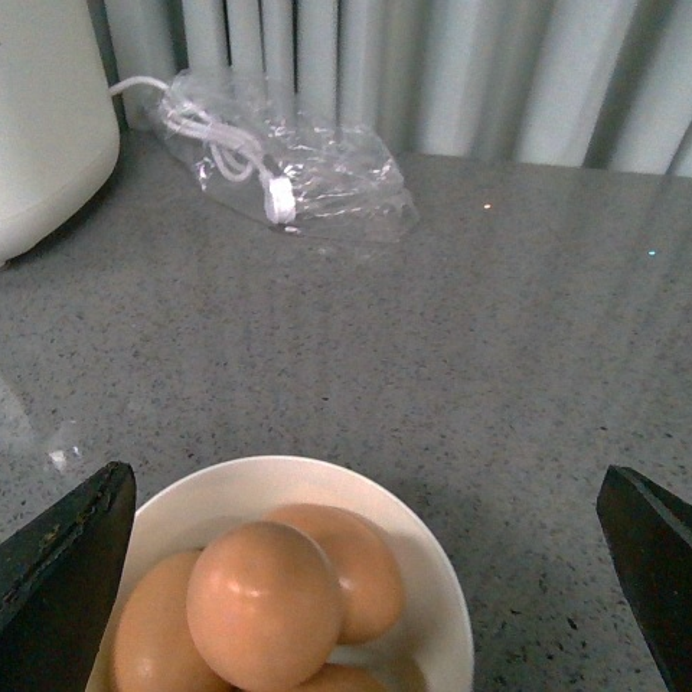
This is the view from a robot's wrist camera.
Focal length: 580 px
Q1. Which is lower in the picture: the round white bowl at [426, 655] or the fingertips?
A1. The round white bowl at [426, 655] is lower in the picture.

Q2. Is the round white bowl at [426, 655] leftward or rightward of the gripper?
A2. Right, I think.

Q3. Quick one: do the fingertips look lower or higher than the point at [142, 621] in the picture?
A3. The fingertips are higher in the picture.

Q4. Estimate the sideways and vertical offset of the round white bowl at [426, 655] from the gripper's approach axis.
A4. You'd move 1.1 in right and 4.1 in down.

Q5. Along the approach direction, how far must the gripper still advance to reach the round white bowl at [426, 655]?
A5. 1.3 in forward.

